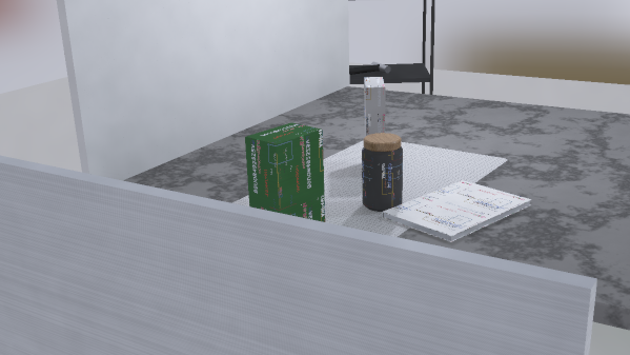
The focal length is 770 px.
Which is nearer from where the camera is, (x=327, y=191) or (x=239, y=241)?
(x=239, y=241)

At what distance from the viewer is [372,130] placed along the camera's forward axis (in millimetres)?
1445

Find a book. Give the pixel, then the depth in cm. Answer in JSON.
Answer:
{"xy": [456, 210], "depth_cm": 127.3}

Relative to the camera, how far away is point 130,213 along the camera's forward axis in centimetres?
84.4

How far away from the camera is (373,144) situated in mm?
1268

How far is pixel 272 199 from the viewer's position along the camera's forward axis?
1147 millimetres

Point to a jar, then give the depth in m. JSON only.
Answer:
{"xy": [382, 172], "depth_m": 1.277}

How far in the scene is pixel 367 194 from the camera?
1303 millimetres

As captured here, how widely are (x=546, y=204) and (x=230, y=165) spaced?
2.033 feet

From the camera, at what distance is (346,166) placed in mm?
1536

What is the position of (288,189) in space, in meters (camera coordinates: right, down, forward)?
(-0.039, 0.017, 1.149)

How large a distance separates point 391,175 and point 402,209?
0.059 meters

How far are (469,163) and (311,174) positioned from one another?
0.466 metres

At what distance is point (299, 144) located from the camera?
114.6 cm

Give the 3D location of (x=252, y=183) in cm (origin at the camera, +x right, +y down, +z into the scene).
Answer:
(-9.4, 1.0, 117.0)

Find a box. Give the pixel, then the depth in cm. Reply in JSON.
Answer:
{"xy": [287, 171], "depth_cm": 114.0}

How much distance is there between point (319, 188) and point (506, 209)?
0.316m

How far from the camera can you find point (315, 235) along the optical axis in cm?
71.7

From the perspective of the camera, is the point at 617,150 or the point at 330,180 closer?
the point at 330,180
